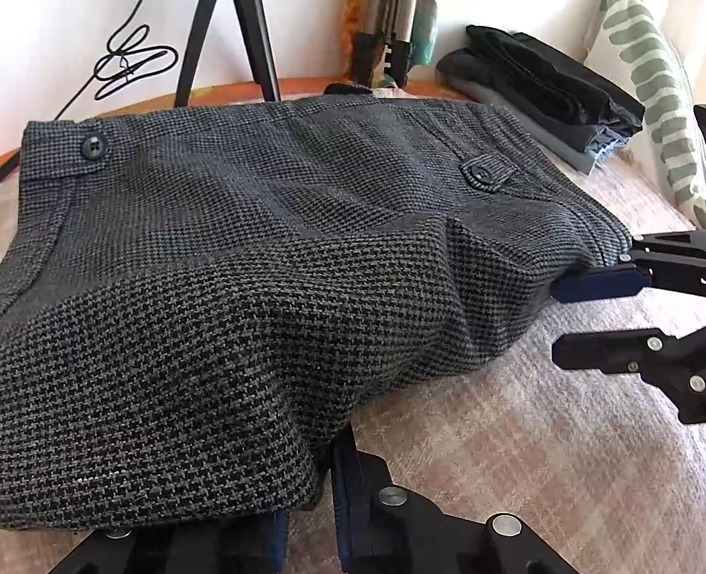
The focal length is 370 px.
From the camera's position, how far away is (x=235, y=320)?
0.078 metres

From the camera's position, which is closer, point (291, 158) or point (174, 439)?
point (174, 439)

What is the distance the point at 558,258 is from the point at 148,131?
0.246 metres

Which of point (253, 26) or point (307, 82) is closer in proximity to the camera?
point (253, 26)

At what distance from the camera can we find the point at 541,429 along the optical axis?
148mm

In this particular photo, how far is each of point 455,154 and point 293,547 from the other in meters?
0.258

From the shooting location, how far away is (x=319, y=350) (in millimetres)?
88

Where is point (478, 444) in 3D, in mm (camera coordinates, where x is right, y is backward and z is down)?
(54, -138, 64)

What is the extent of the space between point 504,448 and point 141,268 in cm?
16.6

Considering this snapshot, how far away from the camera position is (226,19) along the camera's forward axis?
0.308m

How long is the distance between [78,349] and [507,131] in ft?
1.120

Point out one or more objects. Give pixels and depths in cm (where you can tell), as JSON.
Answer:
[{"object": "grey houndstooth pants", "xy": [222, 303], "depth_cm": 7.8}, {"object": "striped pillow", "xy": [650, 79]}, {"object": "plaid bed cover", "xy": [528, 461], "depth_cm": 13.7}, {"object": "black tripod", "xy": [252, 18], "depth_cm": 24.4}]

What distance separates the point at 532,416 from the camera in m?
0.152

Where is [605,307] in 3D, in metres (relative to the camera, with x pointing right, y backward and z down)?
(0.183, -0.222, 0.009)

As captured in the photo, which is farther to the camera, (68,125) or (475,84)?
(475,84)

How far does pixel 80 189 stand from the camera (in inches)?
6.62

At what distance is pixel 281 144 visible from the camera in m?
0.217

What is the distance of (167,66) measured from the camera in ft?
0.836
